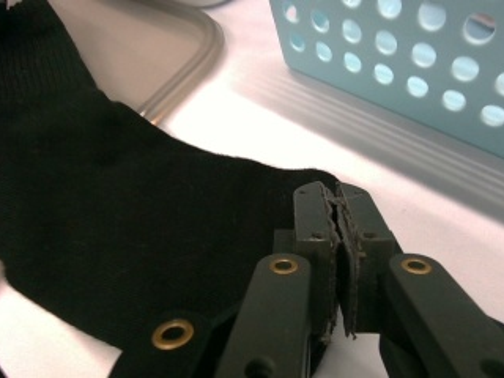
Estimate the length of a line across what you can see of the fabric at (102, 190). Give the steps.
Physical span ≈ 9.0 cm
Endpoints: (36, 300), (145, 120)
Span in pixels = √((145 - 36)² + (300 - 120)²) = 210 px
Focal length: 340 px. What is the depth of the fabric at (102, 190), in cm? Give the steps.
Depth = focal length · physical span / span in pixels = 340 · 9.0 / 210 = 14.6 cm
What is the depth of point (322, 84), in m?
0.173
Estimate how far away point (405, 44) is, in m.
0.123
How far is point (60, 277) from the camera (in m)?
0.134
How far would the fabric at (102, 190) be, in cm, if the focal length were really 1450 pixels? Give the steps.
Depth = focal length · physical span / span in pixels = 1450 · 9.0 / 210 = 62.1 cm
